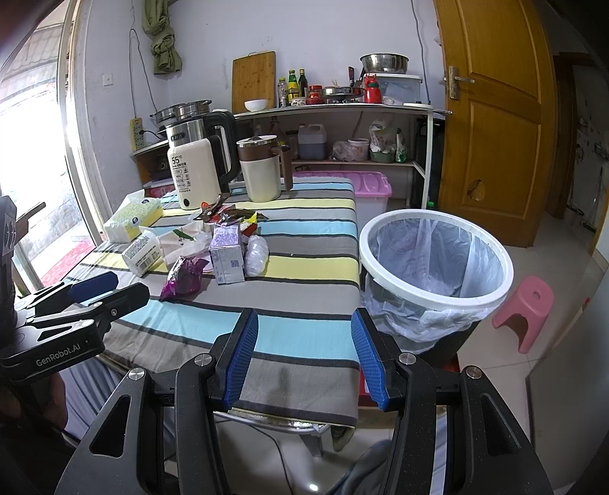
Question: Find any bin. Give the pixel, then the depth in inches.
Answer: (438, 262), 16.2 inches

